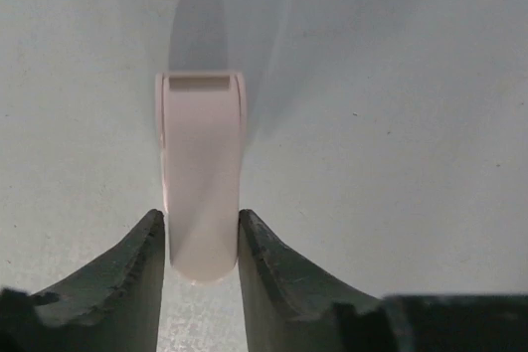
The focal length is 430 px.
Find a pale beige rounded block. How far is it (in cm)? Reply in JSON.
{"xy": [202, 164], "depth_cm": 12.6}
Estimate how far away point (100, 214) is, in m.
0.175
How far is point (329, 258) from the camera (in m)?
0.189
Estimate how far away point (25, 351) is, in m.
0.040
